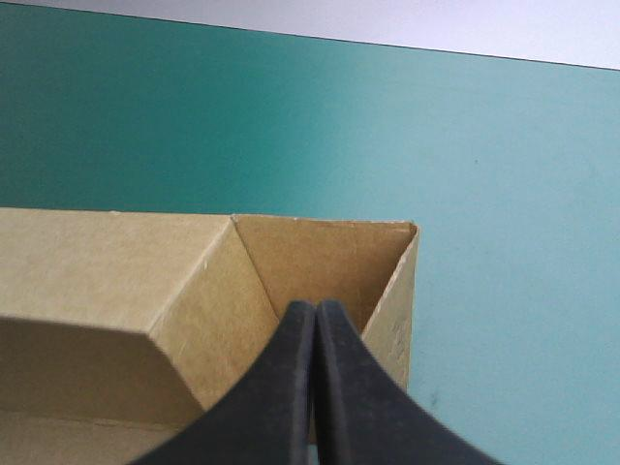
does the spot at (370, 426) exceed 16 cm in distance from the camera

no

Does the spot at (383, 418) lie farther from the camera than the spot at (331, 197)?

no

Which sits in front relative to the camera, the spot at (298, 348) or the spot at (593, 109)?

the spot at (298, 348)

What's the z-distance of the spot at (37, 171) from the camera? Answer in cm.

about 49.2 cm

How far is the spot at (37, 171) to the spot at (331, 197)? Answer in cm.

about 30.2 cm

